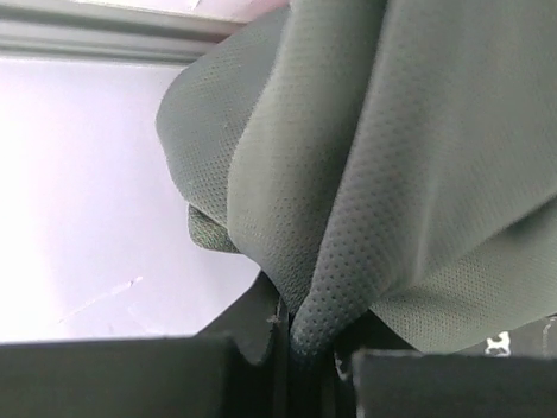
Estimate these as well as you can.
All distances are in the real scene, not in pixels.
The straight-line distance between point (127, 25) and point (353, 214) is 30 centimeters.
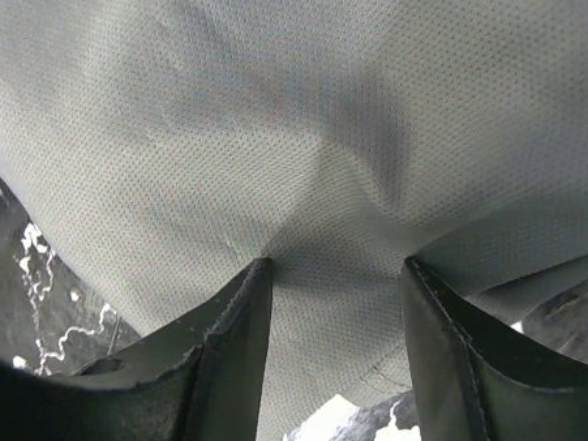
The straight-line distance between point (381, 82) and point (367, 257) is 5 centimeters.
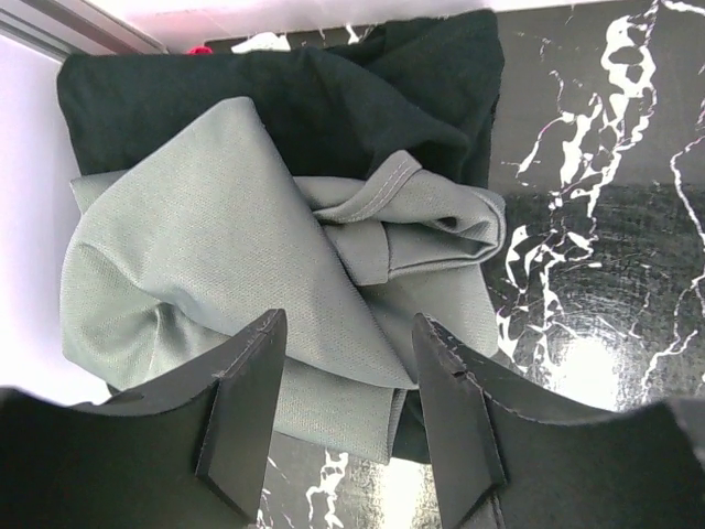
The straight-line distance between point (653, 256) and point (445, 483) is 21 centimeters.
